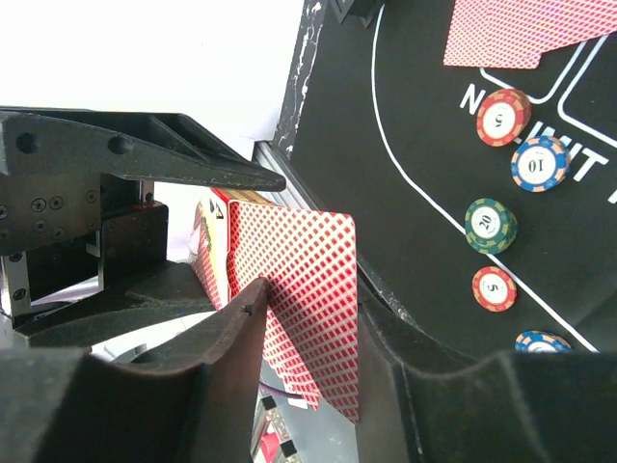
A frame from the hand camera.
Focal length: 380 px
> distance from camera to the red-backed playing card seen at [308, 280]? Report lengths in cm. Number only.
12.9
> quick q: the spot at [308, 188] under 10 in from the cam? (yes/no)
No.
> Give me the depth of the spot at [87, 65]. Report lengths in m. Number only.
0.525
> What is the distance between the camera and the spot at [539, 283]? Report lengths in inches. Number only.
12.1
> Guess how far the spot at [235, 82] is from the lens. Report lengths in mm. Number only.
634
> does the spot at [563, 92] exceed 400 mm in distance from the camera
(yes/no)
No.
